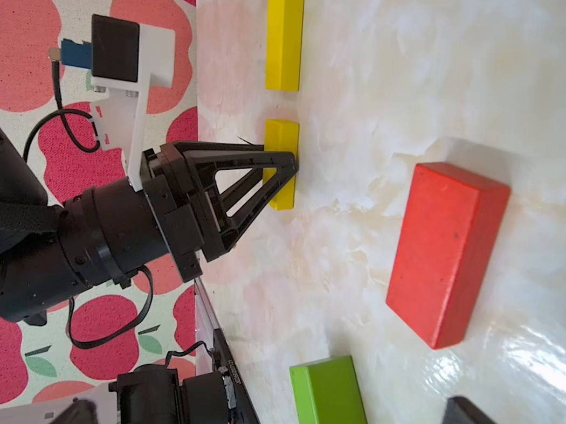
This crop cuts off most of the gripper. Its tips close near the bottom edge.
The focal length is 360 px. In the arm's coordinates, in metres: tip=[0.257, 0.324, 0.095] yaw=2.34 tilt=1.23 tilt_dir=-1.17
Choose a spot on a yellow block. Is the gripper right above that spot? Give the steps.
Yellow block: pixel (286, 0)
Spot straight below the gripper: (501, 361)
Error right in the image ≈ -0.146 m
Error up in the image ≈ 0.164 m
Image right, in the arm's axes = (cos(yaw), sin(yaw)) = (cos(2.34), sin(2.34)) = (-0.696, 0.718)
Image up, in the arm's axes = (-sin(yaw), cos(yaw)) = (-0.718, -0.696)
Move = error right × image right + error up × image up = -0.146 × (-0.696, 0.718) + 0.164 × (-0.718, -0.696) = (-0.016, -0.219) m
Goal = tip + move = (0.257, 0.324) + (-0.016, -0.219) = (0.241, 0.105) m
Distance to move = √((-0.016)² + (-0.219)²) = 0.220 m
Lined up (within 0.02 m)? 0.220 ≥ 0.02, so no
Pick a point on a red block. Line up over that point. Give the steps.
Red block: pixel (455, 204)
Spot straight below the gripper: (501, 361)
Error right in the image ≈ -0.009 m
Error up in the image ≈ 0.050 m
Image right, in the arm's axes = (cos(yaw), sin(yaw)) = (cos(2.34), sin(2.34)) = (-0.696, 0.718)
Image up, in the arm's axes = (-sin(yaw), cos(yaw)) = (-0.718, -0.696)
Move = error right × image right + error up × image up = -0.009 × (-0.696, 0.718) + 0.050 × (-0.718, -0.696) = (-0.030, -0.041) m
Goal = tip + move = (0.257, 0.324) + (-0.030, -0.041) = (0.227, 0.283) m
Distance to move = √((-0.030)² + (-0.041)²) = 0.051 m
Lined up to begin with (within 0.02 m)? 0.051 ≥ 0.02, so no
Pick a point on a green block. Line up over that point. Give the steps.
Green block: pixel (333, 422)
Spot straight below the gripper: (501, 361)
Error right in the image ≈ -0.076 m
Error up in the image ≈ -0.067 m
Image right, in the arm's axes = (cos(yaw), sin(yaw)) = (cos(2.34), sin(2.34)) = (-0.696, 0.718)
Image up, in the arm's axes = (-sin(yaw), cos(yaw)) = (-0.718, -0.696)
Move = error right × image right + error up × image up = -0.076 × (-0.696, 0.718) + (-0.067) × (-0.718, -0.696) = (0.101, -0.008) m
Goal = tip + move = (0.257, 0.324) + (0.101, -0.008) = (0.358, 0.316) m
Distance to move = √(0.101² + (-0.008)²) = 0.101 m
Lined up to begin with (within 0.02 m)? 0.101 ≥ 0.02, so no
